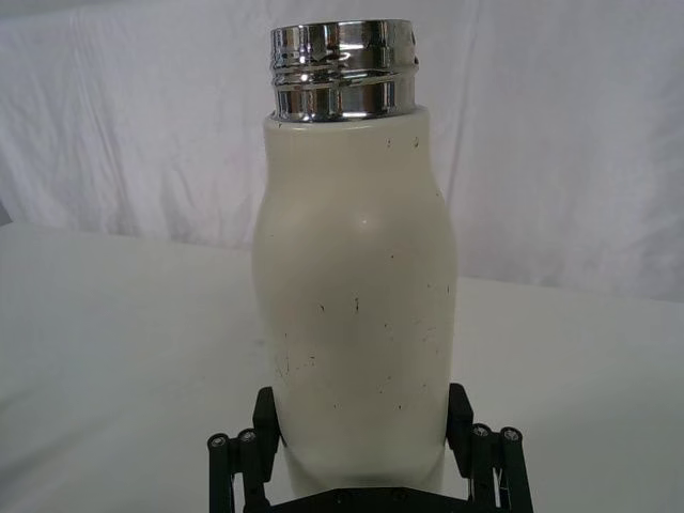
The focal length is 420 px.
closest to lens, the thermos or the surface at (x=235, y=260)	The thermos
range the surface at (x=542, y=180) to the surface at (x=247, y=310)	33 cm
